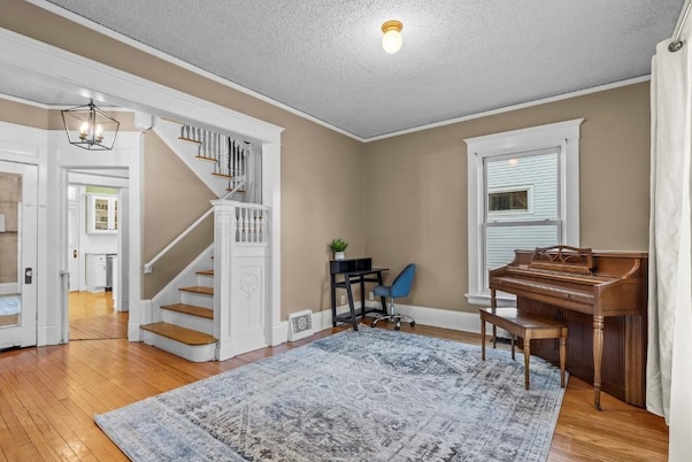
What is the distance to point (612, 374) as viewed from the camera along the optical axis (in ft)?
8.60

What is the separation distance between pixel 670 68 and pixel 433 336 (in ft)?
10.3

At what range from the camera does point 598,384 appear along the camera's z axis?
94.7 inches

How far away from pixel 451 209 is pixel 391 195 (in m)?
0.94

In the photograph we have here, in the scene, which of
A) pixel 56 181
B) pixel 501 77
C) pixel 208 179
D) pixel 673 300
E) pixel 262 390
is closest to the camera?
pixel 673 300

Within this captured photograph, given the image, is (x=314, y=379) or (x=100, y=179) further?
(x=100, y=179)

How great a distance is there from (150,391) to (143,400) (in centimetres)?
18

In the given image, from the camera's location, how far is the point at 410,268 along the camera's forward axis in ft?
15.2

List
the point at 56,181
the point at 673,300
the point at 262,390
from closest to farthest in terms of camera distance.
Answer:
the point at 673,300, the point at 262,390, the point at 56,181

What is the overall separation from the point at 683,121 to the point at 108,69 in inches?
150

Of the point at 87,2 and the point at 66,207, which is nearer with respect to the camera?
the point at 87,2

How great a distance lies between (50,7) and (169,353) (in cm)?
299

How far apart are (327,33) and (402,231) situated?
293 centimetres

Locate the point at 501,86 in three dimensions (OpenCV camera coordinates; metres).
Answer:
(1.58, -1.47, 3.60)

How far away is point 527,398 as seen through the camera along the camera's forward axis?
8.28 ft

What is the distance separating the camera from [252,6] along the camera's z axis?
238cm

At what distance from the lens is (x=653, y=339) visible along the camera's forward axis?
7.32 ft

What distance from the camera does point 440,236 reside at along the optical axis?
184 inches

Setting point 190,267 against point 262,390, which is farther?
point 190,267

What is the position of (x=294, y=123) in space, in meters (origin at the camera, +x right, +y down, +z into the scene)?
(-0.62, -1.30, 4.27)

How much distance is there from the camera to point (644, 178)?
3.36 meters

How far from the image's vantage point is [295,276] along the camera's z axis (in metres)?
4.23

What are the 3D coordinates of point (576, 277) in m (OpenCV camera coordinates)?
(1.75, 0.36, 2.68)
